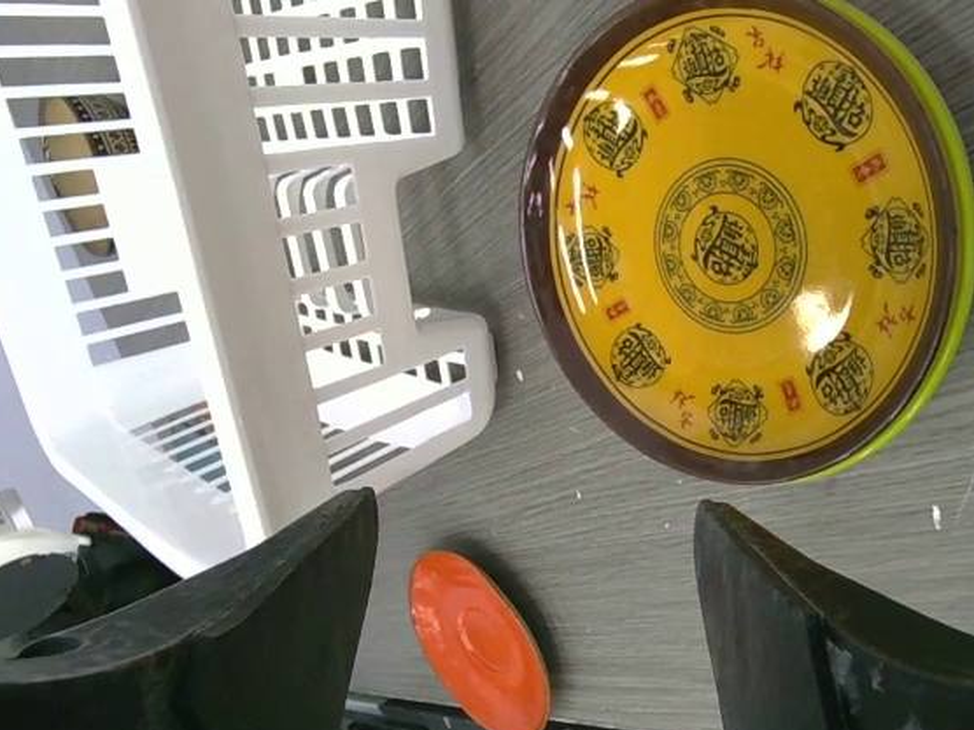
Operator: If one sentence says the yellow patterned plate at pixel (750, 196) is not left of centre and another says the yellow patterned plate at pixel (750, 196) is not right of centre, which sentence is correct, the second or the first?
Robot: The first.
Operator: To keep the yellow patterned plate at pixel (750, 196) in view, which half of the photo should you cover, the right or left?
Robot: Left.
